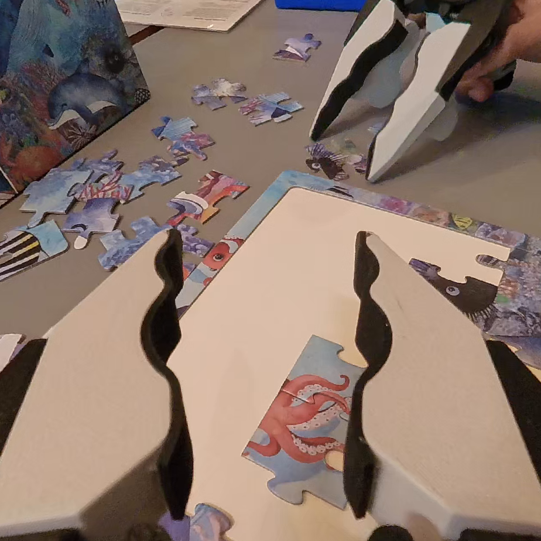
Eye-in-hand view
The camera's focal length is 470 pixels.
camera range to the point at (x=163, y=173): 0.340m.
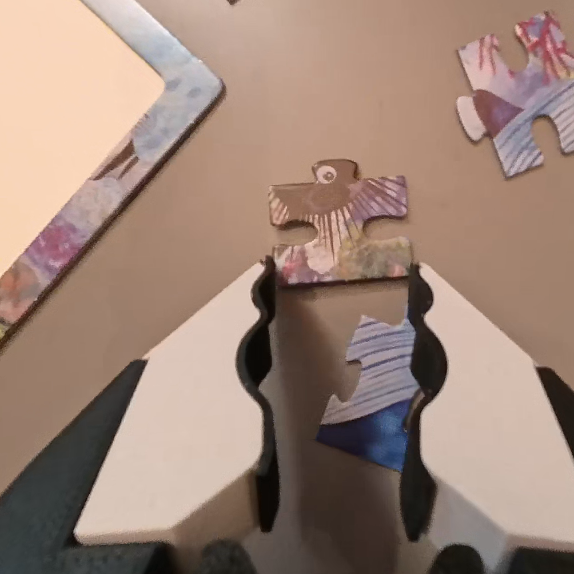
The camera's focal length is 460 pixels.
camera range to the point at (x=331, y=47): 0.163m.
